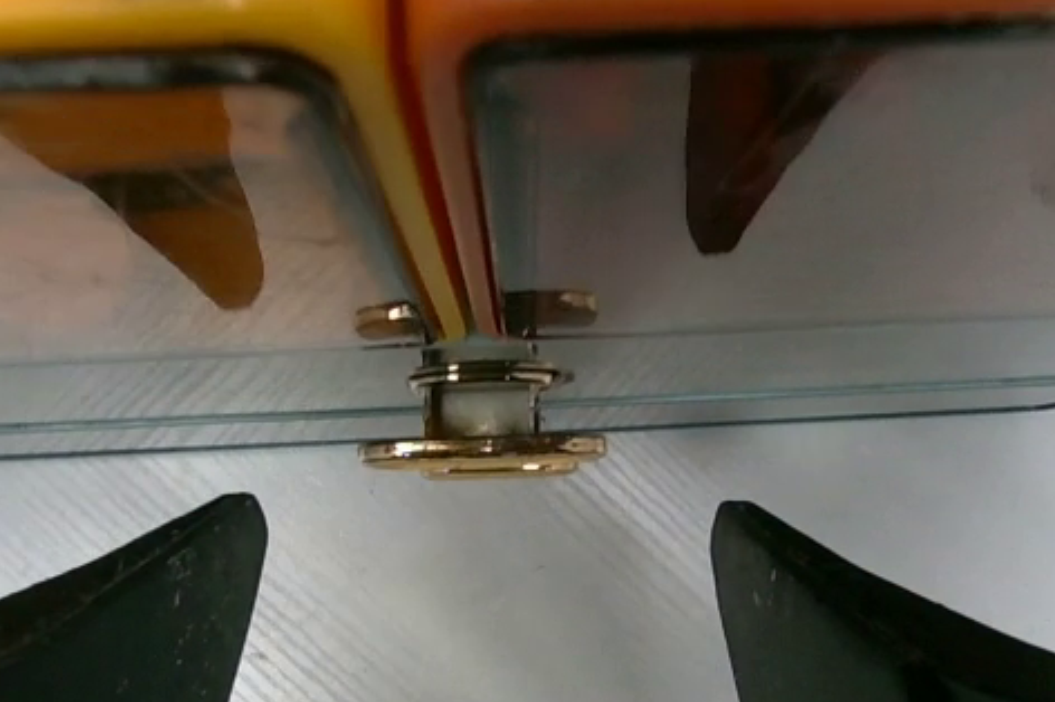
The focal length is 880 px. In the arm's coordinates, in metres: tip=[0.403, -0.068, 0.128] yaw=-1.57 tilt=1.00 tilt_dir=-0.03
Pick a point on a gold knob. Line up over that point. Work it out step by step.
Gold knob: pixel (479, 454)
Spot straight below the gripper: (480, 521)
Offset right in the image ≈ -0.001 m
Offset up in the image ≈ 0.010 m
Image right, in the arm's axes = (cos(yaw), sin(yaw)) = (cos(-1.57), sin(-1.57)) = (0.001, -1.000)
Image up, in the arm's axes = (-sin(yaw), cos(yaw)) = (1.000, 0.001)
Move = offset right · image right + offset up · image up = -0.001 · (0.001, -1.000) + 0.010 · (1.000, 0.001) = (0.010, 0.001) m
Target = tip + move = (0.403, -0.068) + (0.010, 0.001) = (0.413, -0.067) m
Distance to move = √(0.010² + 0.001²) = 0.010 m
Lined up to begin with (within 0.02 m)? 0.010 < 0.02, so yes
